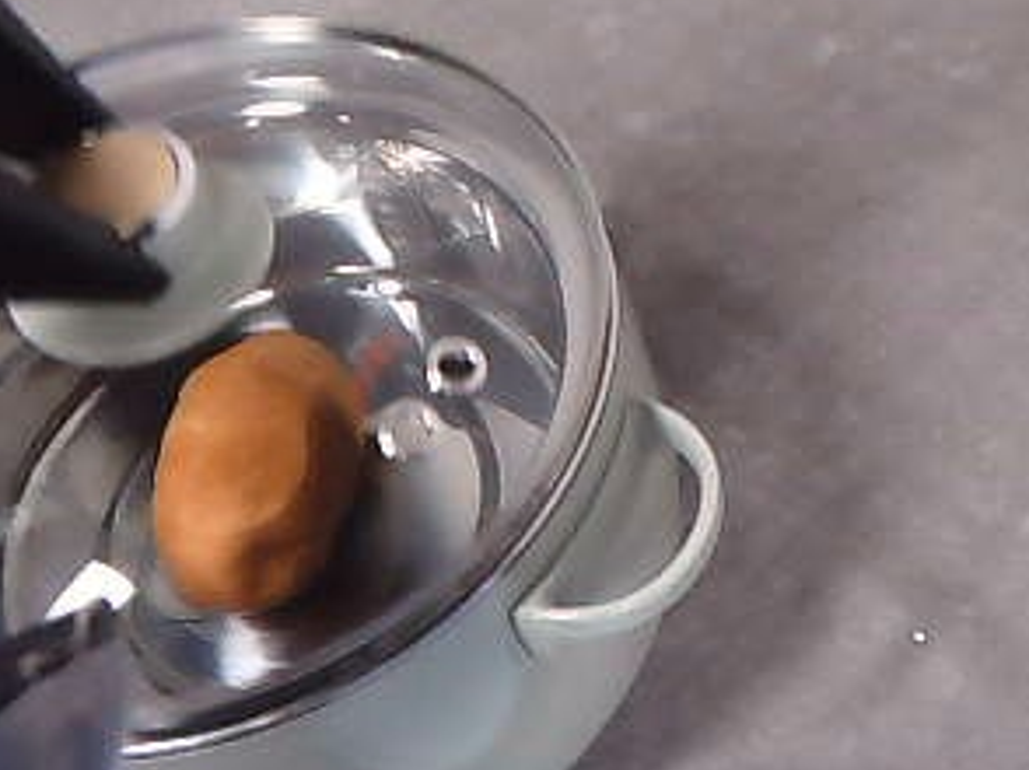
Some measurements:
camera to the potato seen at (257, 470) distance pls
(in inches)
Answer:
about 18.0in
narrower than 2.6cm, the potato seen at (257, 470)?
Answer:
no
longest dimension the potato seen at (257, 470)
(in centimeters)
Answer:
about 8.7cm
